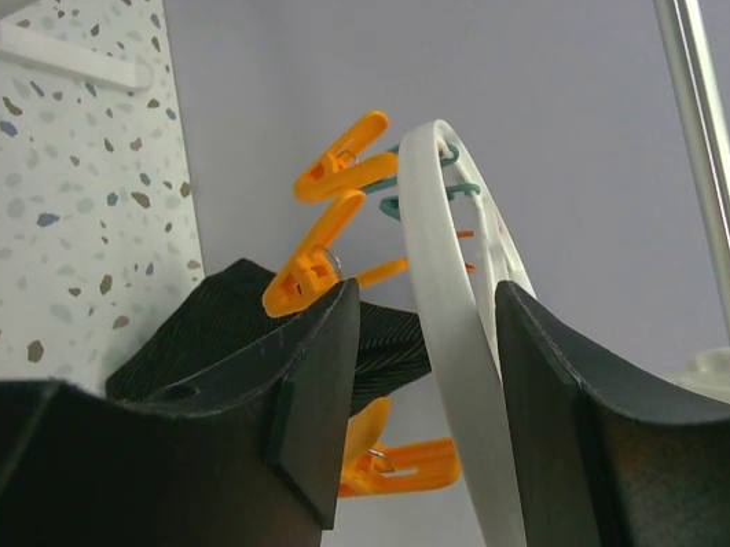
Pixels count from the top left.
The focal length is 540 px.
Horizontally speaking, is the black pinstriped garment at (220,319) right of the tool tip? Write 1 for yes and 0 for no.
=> 0
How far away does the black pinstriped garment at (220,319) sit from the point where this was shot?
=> 0.514m
